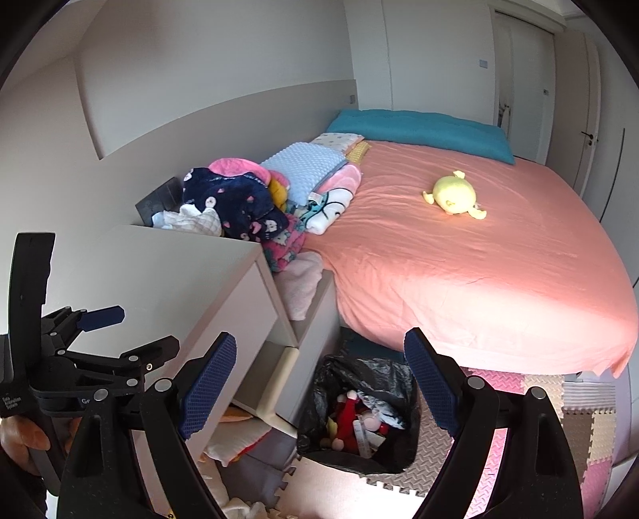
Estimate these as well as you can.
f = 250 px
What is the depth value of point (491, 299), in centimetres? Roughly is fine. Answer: Depth: 59 cm.
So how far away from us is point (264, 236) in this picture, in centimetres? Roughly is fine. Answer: Somewhere near 62 cm.
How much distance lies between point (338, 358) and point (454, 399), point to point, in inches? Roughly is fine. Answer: Just about 28 in.
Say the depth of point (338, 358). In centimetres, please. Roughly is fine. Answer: Looks like 74 cm.
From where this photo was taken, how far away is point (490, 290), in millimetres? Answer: The camera is 590 mm from point (490, 290).
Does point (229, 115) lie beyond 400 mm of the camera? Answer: Yes.
